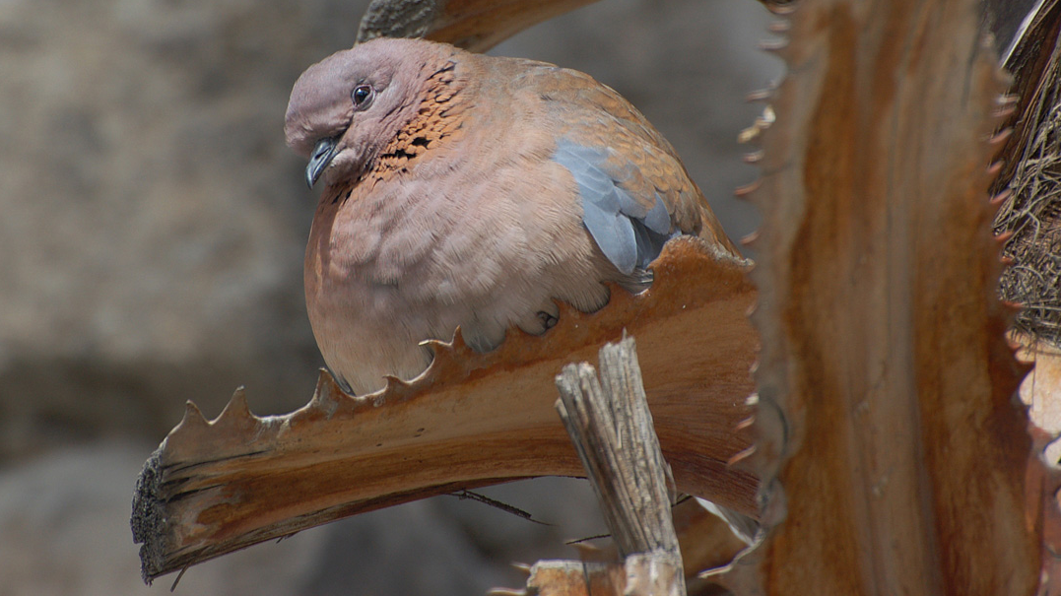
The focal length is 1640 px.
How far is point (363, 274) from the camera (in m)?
0.470
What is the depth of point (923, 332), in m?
0.349
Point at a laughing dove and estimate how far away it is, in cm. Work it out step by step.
Position in the image: (470, 202)
Edge pixels: (314, 216), (690, 180)
Size in the image = sqrt((690 - 314)^2 + (216 - 180)^2) = 378 px
Actual size ≈ 11.0 cm
Depth = focal length * actual size / size in the image = 1640 * 11.0 / 378 = 47.7 cm
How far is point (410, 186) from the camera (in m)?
0.475
